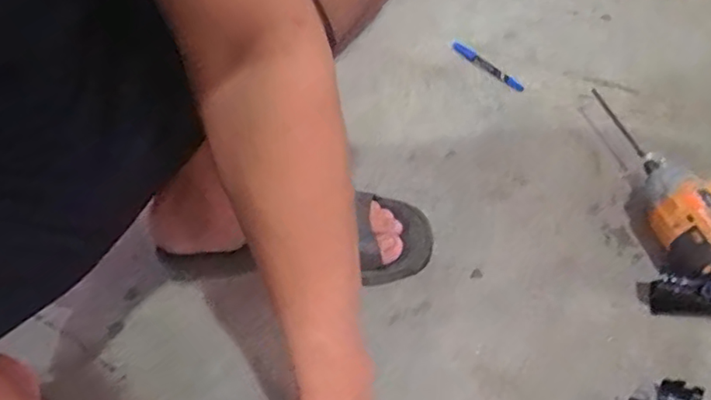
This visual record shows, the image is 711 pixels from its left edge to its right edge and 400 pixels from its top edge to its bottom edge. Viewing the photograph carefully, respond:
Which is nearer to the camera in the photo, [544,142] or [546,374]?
[546,374]

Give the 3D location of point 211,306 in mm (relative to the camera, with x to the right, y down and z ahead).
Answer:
(-144, 107, 590)

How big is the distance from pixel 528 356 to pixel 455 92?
1.334ft

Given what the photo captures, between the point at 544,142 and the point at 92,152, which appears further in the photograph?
the point at 544,142

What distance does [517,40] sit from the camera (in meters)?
0.873

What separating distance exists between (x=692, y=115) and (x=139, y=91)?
0.649 metres

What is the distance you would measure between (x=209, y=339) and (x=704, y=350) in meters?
0.454

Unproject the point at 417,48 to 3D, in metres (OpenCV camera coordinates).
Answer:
(0.091, -0.218, 0.862)

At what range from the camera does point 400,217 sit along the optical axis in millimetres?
621

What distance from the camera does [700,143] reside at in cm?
68.7

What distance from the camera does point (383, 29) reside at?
2.885 feet

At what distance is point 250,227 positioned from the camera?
1.255ft

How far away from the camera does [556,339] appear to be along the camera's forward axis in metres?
0.530

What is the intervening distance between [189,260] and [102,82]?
27.3 centimetres

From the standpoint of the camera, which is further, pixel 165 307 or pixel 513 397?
pixel 165 307

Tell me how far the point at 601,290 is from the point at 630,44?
0.465m

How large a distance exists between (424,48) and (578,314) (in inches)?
18.54

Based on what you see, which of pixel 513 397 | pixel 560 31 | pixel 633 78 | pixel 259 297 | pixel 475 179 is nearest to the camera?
pixel 513 397

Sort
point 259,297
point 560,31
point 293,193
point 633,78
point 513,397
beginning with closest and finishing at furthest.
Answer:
point 293,193
point 513,397
point 259,297
point 633,78
point 560,31

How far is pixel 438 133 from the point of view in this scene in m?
0.751

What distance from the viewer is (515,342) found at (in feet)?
1.732

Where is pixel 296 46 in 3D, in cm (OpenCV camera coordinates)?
(-3.3, -8.6, 33.7)

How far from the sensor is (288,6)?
327 mm
